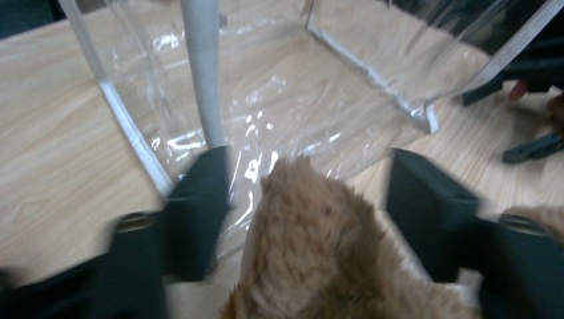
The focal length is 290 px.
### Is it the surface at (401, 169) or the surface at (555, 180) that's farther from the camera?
the surface at (555, 180)

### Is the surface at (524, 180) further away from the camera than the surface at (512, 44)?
yes

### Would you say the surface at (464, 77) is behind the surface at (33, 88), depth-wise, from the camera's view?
yes

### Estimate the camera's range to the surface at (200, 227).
approx. 7.2 centimeters

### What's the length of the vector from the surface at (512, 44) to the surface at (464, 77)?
approx. 16.7 centimeters

